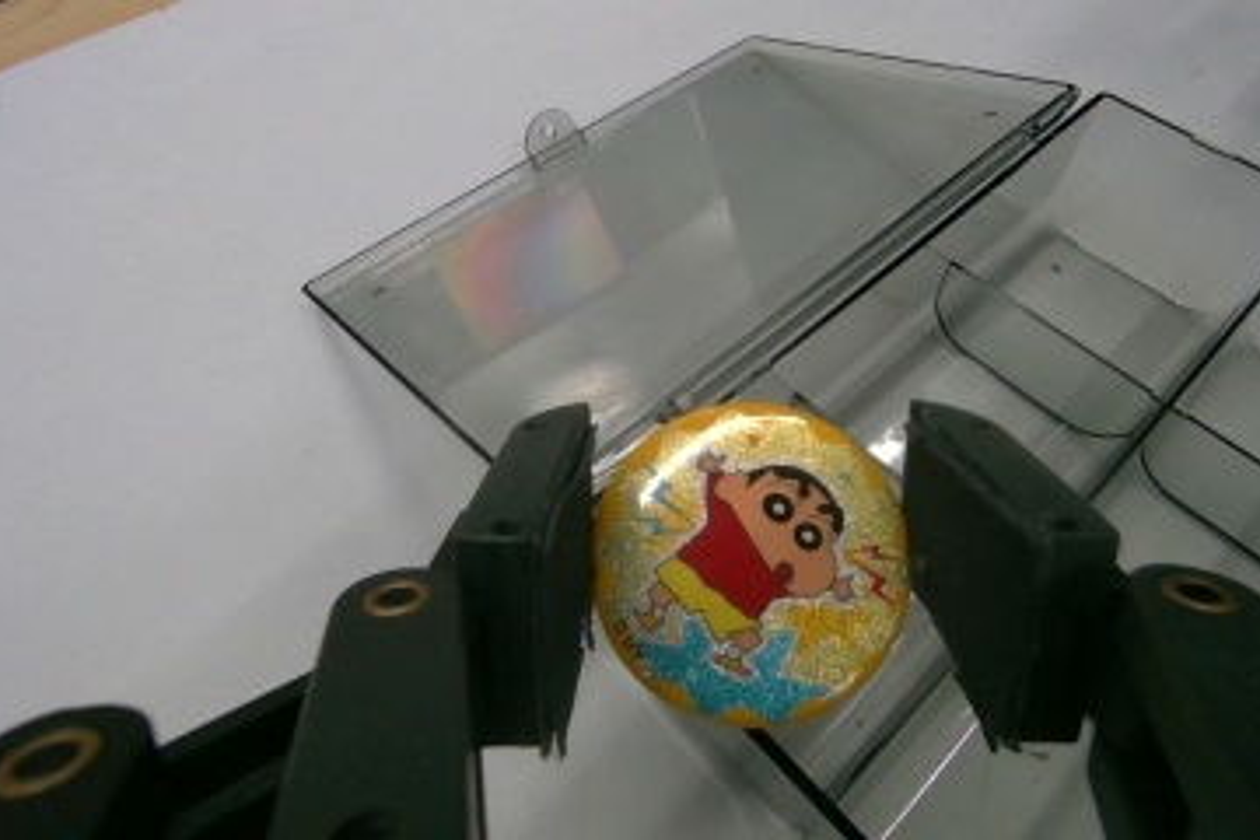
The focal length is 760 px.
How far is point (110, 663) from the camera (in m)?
0.161
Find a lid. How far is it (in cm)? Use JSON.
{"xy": [607, 288], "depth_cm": 21.8}
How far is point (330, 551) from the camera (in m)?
0.175
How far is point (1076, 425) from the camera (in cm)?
19.3
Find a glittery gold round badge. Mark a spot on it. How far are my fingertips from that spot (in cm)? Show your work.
Where the fingertips would meet: pixel (737, 470), depth ≈ 11.4 cm
Glittery gold round badge: pixel (750, 579), depth ≈ 9.2 cm
Forward = object depth - fingertip depth = 9.2 - 11.4 = -2.2 cm
Right of the fingertips ≈ 0.0 cm
Down from the fingertips ≈ 1.2 cm
Distance = √(forward² + right² + down²) = √((-2.2)² + 0.0² + 1.2²) = 2.5 cm
